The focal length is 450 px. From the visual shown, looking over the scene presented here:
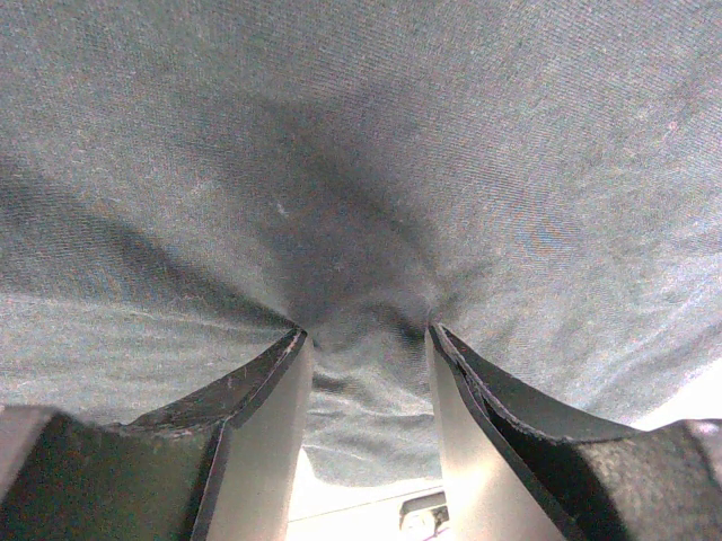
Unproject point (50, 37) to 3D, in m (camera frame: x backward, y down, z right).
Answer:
(-0.069, -0.038, -0.051)

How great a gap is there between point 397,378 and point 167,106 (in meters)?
0.118

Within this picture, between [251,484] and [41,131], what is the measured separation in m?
0.075

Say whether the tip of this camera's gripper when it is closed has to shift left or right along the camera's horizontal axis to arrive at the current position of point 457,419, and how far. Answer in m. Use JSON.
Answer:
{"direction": "right", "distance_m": 0.021}

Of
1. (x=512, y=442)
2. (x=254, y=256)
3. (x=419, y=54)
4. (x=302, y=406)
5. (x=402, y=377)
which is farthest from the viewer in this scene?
(x=402, y=377)

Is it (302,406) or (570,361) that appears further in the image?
(570,361)

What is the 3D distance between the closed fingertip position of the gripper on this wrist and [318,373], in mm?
23

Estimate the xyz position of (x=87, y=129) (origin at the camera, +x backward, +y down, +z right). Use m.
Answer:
(-0.082, -0.028, -0.053)

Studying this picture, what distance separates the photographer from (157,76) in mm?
78

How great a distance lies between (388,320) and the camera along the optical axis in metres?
0.139

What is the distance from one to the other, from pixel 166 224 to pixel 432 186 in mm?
63

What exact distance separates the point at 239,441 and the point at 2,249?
0.069 m

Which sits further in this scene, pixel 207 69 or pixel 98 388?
pixel 98 388

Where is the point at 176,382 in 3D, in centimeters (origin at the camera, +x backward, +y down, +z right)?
(-14.2, 3.4, -6.2)

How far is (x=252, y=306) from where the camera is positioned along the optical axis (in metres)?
0.125

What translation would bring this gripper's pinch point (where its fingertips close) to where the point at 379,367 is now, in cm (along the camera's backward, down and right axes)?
(-0.8, 1.4, 0.5)

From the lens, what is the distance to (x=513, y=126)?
102 mm

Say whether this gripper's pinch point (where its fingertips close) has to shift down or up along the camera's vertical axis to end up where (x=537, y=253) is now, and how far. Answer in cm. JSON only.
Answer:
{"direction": "up", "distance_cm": 2.5}

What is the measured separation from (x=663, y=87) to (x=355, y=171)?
0.075 meters

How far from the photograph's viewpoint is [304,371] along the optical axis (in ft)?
0.440

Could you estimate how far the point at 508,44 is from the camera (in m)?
0.087

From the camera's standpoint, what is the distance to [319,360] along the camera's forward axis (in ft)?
0.489

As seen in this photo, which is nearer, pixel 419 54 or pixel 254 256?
pixel 419 54

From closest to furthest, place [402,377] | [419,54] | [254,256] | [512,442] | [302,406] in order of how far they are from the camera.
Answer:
1. [512,442]
2. [419,54]
3. [254,256]
4. [302,406]
5. [402,377]

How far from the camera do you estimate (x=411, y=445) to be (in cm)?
22.3

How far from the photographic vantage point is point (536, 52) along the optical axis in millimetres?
89

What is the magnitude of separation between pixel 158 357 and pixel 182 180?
6.2 centimetres
